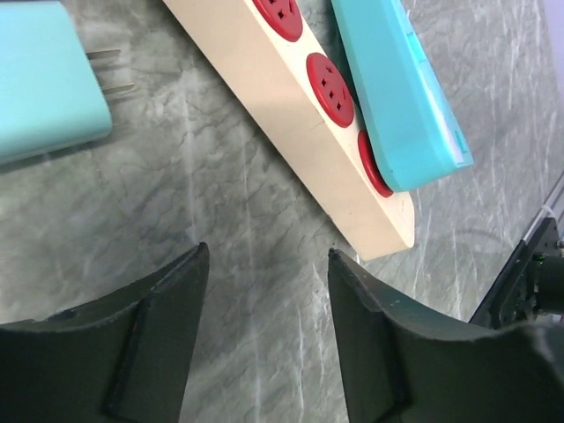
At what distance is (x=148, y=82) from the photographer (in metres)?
0.14

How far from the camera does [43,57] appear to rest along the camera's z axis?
9.9 cm

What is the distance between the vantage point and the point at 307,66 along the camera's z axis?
14.6 centimetres

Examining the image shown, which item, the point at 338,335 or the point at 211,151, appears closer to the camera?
the point at 338,335

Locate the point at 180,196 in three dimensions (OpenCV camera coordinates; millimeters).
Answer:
(-44, -8, 151)

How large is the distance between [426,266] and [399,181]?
14.0 cm

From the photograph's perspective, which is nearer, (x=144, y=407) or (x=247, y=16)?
(x=144, y=407)

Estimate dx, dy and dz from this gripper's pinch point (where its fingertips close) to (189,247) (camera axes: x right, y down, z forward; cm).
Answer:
(-3.5, -0.3, 0.4)

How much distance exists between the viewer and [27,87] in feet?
0.32

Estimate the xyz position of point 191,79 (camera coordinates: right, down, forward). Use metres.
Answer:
(-0.040, -0.061, 0.156)

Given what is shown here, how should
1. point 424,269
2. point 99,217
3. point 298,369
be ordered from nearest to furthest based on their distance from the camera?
point 99,217
point 298,369
point 424,269

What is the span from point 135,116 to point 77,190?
0.123 feet

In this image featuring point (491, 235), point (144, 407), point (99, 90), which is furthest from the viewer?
point (491, 235)

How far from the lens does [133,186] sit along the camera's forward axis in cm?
14.0

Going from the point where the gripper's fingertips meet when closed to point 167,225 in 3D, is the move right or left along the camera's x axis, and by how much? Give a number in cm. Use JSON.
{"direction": "left", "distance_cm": 4.3}

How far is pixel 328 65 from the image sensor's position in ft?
0.52

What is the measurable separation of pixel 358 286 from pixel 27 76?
0.11 metres

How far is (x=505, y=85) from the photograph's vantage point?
14.68 inches

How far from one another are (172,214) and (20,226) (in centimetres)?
5.3

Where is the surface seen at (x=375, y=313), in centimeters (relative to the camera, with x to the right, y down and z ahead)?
(2.2, 2.3, 7.8)

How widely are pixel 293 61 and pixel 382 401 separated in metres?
0.12

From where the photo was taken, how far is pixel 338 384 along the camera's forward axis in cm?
20.8

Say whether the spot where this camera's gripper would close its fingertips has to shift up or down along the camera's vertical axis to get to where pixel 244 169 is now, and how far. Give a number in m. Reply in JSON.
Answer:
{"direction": "up", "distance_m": 0.040}

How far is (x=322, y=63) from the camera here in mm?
154

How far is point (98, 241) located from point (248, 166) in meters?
0.08

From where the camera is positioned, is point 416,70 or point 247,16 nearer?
point 247,16

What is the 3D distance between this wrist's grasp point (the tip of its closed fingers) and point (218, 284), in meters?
0.03
